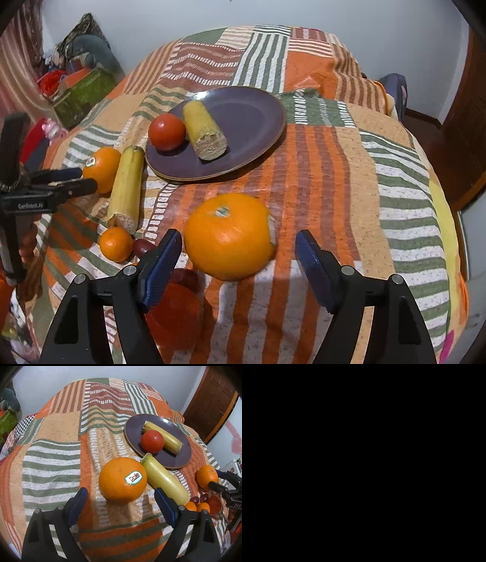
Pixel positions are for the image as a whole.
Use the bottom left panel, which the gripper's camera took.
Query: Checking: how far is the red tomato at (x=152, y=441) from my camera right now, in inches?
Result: 6.4 in.
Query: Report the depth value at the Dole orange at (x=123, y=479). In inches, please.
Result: 4.0 in.
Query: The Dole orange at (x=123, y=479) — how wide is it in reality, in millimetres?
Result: 63 mm.
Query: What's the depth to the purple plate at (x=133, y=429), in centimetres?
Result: 21.2 cm.
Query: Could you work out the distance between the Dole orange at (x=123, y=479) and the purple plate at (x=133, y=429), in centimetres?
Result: 15.2 cm.
